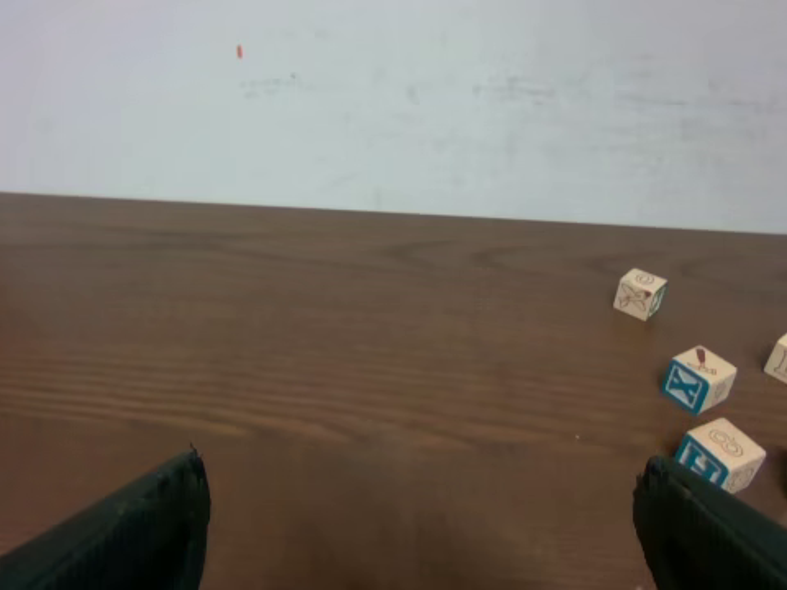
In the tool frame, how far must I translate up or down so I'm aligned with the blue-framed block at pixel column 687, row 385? 13.5 cm down
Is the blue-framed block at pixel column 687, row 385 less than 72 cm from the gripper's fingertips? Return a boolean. True
